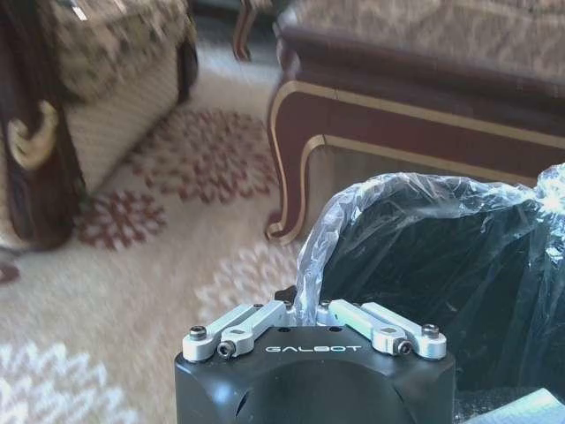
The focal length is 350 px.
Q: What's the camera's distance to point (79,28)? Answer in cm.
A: ~63.1 centimetres
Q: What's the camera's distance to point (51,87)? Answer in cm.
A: ~61.9 centimetres
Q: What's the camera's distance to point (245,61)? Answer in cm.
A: ~186.4 centimetres
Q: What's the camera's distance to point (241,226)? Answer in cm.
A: ~91.3 centimetres
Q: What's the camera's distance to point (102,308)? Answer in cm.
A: ~67.9 centimetres
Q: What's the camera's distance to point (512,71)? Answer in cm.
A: ~54.5 centimetres
